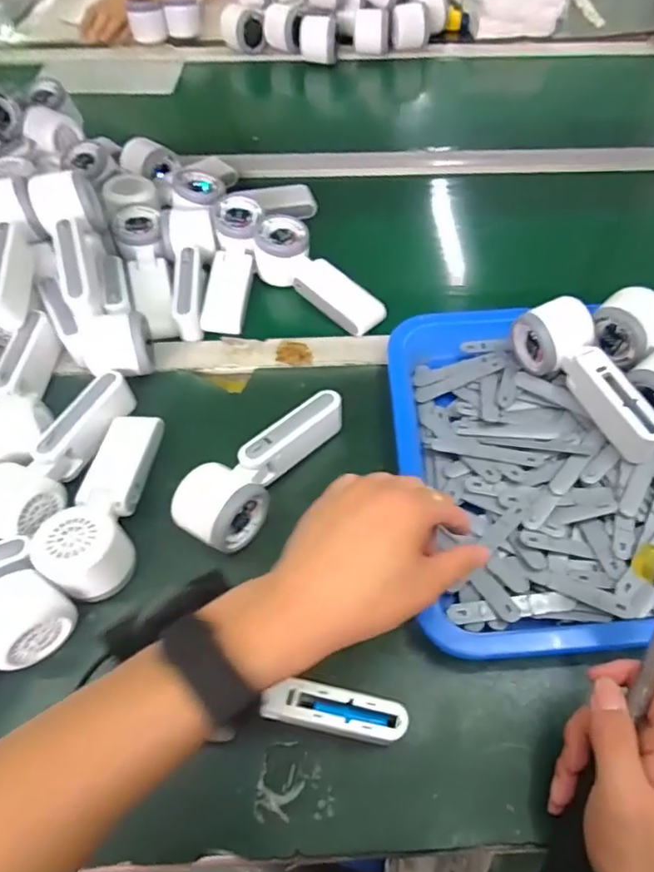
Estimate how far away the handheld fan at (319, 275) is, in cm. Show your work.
Edge pixels: (258, 224), (365, 334)
Physical span ~ 16.8 cm
Apparent span = sqrt((365 - 258)**2 + (334 - 224)**2) = 153 px
Focal length ~ 530 px
Depth = focal length * physical span / apparent span = 530 * 16.8 / 153 = 58.2 cm
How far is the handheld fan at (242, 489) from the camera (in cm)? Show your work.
Edge pixels: (332, 390), (207, 546)
Physical span ~ 16.8 cm
Apparent span = sqrt((332 - 207)**2 + (546 - 390)**2) = 200 px
Depth = focal length * physical span / apparent span = 530 * 16.8 / 200 = 44.5 cm
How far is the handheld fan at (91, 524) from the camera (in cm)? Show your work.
Edge pixels: (161, 420), (48, 581)
Physical span ~ 15.9 cm
Apparent span = sqrt((161 - 48)**2 + (581 - 420)**2) = 197 px
Depth = focal length * physical span / apparent span = 530 * 15.9 / 197 = 42.8 cm
